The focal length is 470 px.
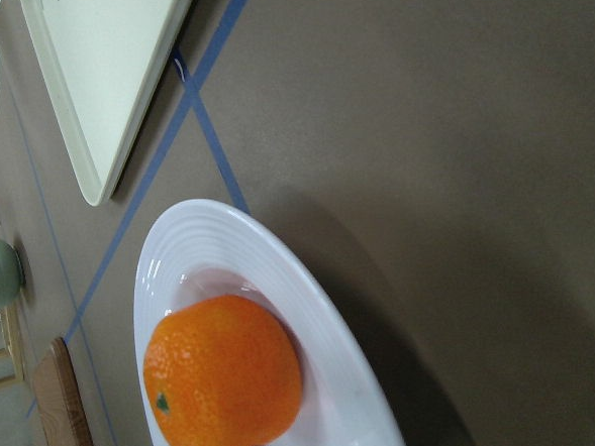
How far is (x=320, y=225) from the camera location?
0.19 metres

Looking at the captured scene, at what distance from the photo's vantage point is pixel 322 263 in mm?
193

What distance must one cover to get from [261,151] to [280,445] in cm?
13.9

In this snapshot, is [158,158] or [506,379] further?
[158,158]

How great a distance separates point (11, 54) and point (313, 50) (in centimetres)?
56.6

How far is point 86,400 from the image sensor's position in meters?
0.58

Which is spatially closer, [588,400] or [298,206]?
[588,400]

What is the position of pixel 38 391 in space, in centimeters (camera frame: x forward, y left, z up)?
(77.3, 42.5, -27.7)

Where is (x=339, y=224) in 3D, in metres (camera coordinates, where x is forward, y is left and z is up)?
(0.182, -0.017, -0.001)

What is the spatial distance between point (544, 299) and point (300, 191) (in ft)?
0.34

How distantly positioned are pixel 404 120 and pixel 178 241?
4.76 inches

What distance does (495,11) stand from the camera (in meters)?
0.12

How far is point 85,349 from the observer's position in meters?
0.54

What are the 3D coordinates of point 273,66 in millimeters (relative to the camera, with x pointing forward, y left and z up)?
(196, 10, 66)

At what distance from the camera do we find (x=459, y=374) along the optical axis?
151 mm

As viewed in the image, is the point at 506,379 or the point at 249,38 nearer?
the point at 506,379

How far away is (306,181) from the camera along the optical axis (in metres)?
0.19

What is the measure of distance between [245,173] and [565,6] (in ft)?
0.49

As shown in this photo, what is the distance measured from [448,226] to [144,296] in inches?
7.16

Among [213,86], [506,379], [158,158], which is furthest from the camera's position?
[158,158]

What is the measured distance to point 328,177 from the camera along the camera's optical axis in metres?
0.18

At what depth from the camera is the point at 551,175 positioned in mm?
119

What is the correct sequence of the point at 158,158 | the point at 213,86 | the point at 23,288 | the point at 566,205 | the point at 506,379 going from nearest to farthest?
the point at 566,205
the point at 506,379
the point at 213,86
the point at 158,158
the point at 23,288
